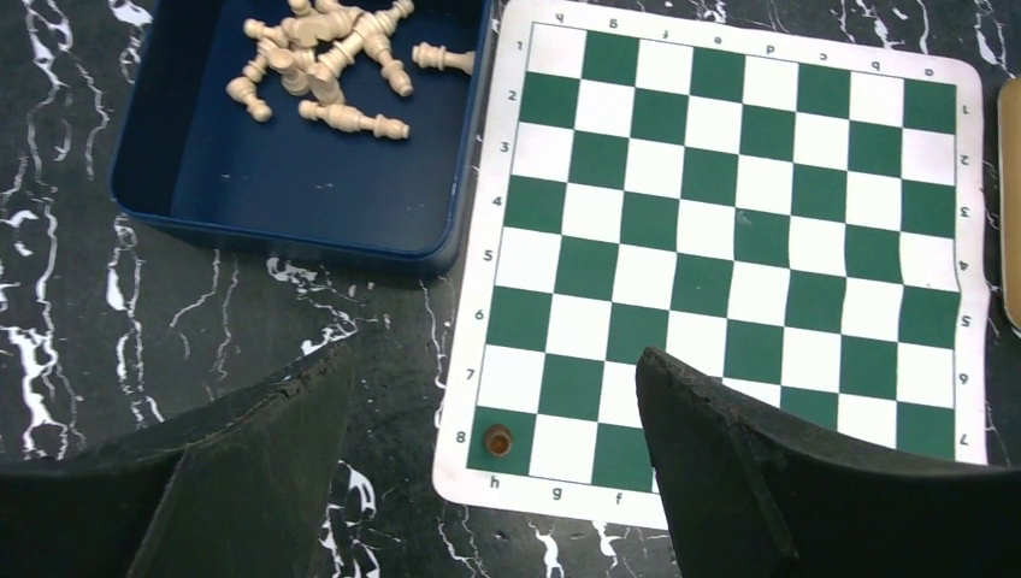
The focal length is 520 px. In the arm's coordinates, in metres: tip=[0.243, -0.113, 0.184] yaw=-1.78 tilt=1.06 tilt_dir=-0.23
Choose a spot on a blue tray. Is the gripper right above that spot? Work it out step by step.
Blue tray: pixel (291, 189)
Where the gripper would land: (484, 373)
Error right in the image ≈ -0.123 m
Error up in the image ≈ 0.114 m
Image right, in the arm's axes = (cos(yaw), sin(yaw)) = (cos(-1.78), sin(-1.78)) = (-0.208, -0.978)
Image up, in the arm's axes = (-sin(yaw), cos(yaw)) = (0.978, -0.208)
Move = error right × image right + error up × image up = -0.123 × (-0.208, -0.978) + 0.114 × (0.978, -0.208) = (0.137, 0.097) m
New position = tip + move = (0.243, -0.113) + (0.137, 0.097) = (0.380, -0.016) m
Distance to move = √(0.137² + 0.097²) = 0.168 m
Lined up (within 0.02 m)? 0.168 ≥ 0.02, so no
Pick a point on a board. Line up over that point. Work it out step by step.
Board: pixel (729, 211)
Where the gripper would land: (484, 373)
Error right in the image ≈ 0.157 m
Error up in the image ≈ 0.104 m
Image right, in the arm's axes = (cos(yaw), sin(yaw)) = (cos(-1.78), sin(-1.78)) = (-0.208, -0.978)
Image up, in the arm's axes = (-sin(yaw), cos(yaw)) = (0.978, -0.208)
Move = error right × image right + error up × image up = 0.157 × (-0.208, -0.978) + 0.104 × (0.978, -0.208) = (0.069, -0.175) m
New position = tip + move = (0.243, -0.113) + (0.069, -0.175) = (0.312, -0.288) m
Distance to move = √(0.069² + (-0.175)²) = 0.188 m
Already lined up (within 0.02 m)? 0.188 ≥ 0.02, so no
